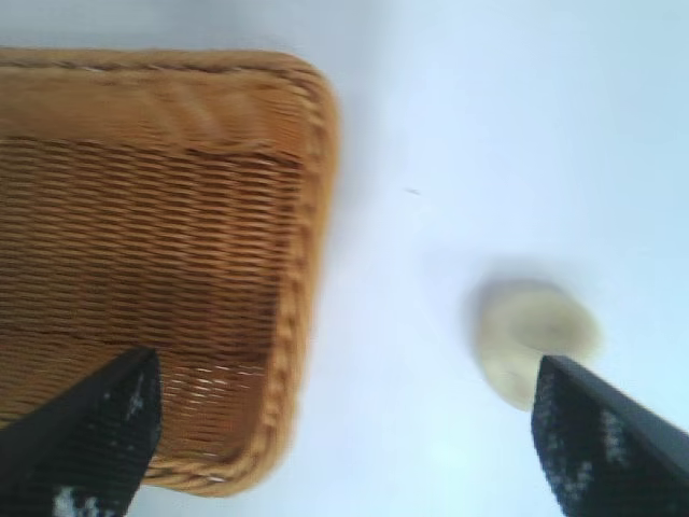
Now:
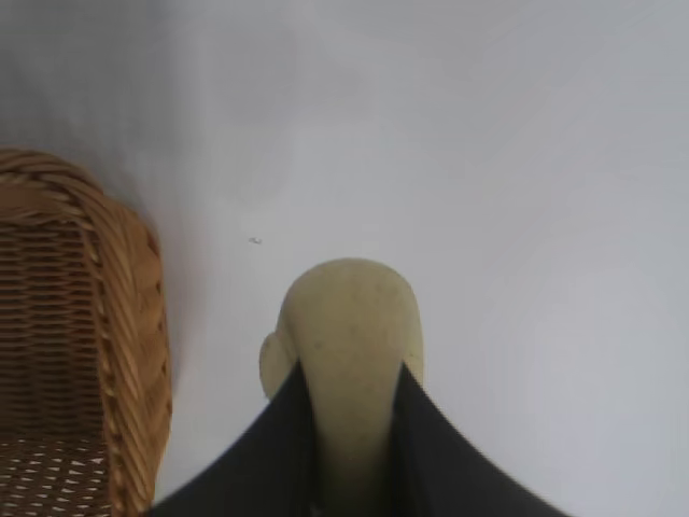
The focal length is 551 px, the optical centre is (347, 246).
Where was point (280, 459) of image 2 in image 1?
on the gripper
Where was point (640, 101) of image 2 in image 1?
out of view
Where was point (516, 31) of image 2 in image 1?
out of view
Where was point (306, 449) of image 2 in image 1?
on the gripper
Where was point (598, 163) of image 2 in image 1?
out of view
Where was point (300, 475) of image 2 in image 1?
on the gripper
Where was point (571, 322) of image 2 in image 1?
out of view
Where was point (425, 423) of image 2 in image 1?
on the gripper
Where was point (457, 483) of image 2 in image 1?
on the gripper
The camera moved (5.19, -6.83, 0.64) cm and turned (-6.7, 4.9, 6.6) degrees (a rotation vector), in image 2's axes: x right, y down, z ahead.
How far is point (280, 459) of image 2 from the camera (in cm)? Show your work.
In image 1: it moves with the camera, so can't triangulate
Depth by eye ≈ 7.7 cm
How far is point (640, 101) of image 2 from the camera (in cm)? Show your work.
In image 1: out of view, so can't triangulate
Depth by eye ≈ 28.4 cm
